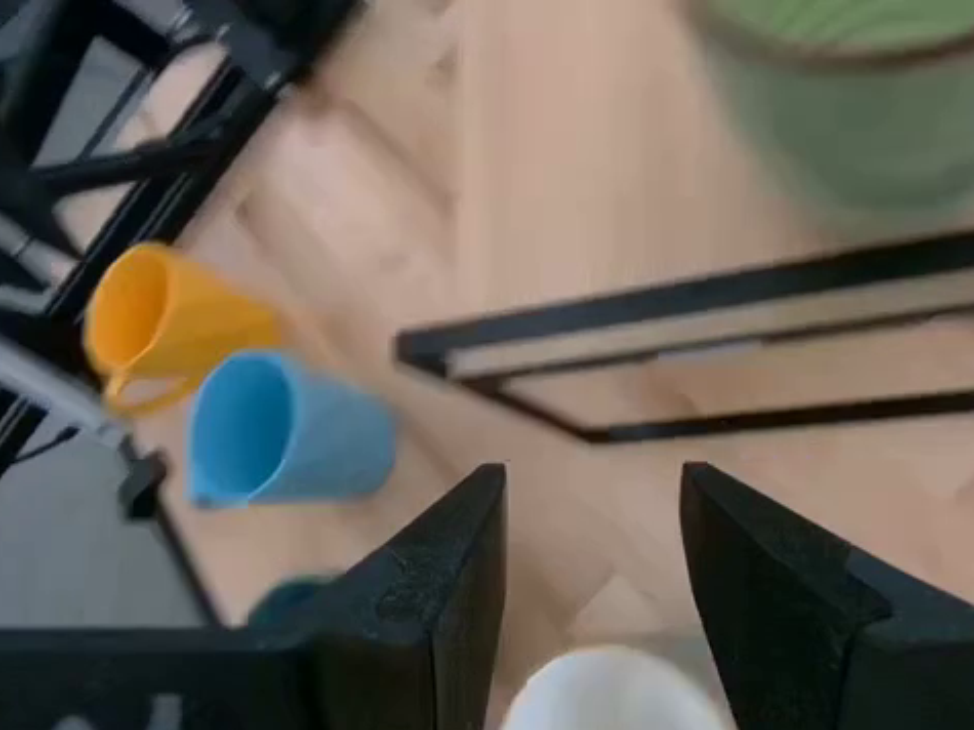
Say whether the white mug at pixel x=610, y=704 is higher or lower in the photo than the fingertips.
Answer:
The white mug at pixel x=610, y=704 is lower in the photo.
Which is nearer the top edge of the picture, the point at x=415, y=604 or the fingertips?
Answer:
The fingertips are nearer the top of the picture than the point at x=415, y=604.
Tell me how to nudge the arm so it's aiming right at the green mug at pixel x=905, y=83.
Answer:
0.052 m right and 0.062 m up, roughly.
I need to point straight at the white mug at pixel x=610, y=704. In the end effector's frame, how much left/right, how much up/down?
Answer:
Go 0.016 m right and 0.137 m down.
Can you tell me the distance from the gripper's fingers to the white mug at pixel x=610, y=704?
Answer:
roughly 0.161 m
